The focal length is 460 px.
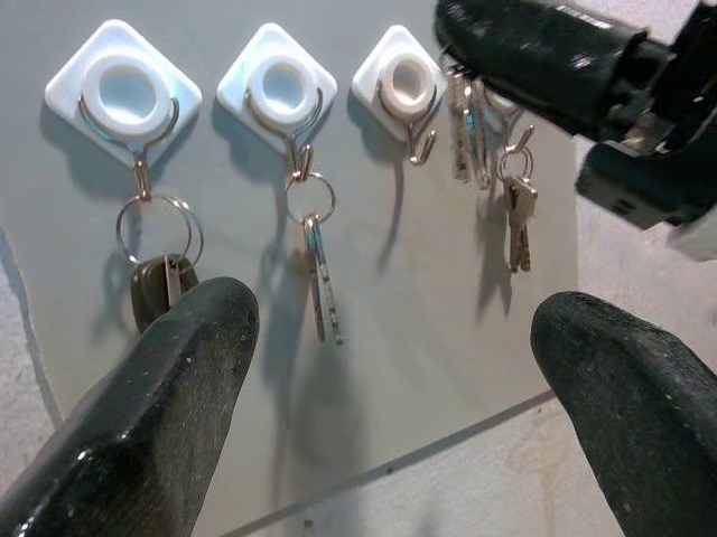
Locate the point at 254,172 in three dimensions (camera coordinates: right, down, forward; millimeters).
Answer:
(-47, -41, 201)

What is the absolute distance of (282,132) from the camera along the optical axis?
200 mm

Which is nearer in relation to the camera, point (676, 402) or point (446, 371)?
point (676, 402)

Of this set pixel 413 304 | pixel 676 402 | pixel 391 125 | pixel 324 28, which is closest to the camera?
pixel 676 402

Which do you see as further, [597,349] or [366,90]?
[366,90]

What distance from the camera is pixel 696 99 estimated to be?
106mm

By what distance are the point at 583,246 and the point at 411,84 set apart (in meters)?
0.17

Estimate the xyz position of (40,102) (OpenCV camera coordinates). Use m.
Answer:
(-0.115, -0.059, 0.164)

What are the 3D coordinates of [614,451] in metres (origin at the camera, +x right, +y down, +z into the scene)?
(0.041, 0.030, 0.073)

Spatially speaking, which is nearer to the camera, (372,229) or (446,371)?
(372,229)

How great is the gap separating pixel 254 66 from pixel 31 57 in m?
0.08

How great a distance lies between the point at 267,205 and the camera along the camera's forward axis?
0.21 m

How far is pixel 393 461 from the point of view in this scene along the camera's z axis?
268 mm

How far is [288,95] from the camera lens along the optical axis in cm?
19.6

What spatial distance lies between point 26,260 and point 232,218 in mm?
77

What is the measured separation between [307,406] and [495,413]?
0.13m

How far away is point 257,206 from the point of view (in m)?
0.20

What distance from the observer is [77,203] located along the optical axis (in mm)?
174

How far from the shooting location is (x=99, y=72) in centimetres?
16.5

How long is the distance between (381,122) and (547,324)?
0.510 feet

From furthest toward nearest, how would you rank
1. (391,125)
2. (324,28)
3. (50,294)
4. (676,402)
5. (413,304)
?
1. (413,304)
2. (391,125)
3. (324,28)
4. (50,294)
5. (676,402)

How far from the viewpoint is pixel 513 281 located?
0.923 feet

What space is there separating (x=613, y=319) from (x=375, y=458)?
0.21 meters
